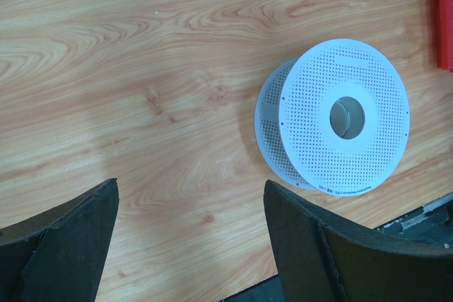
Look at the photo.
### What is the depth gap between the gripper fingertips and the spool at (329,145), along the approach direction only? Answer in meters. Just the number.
0.140

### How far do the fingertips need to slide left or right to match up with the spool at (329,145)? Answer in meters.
right 0.171

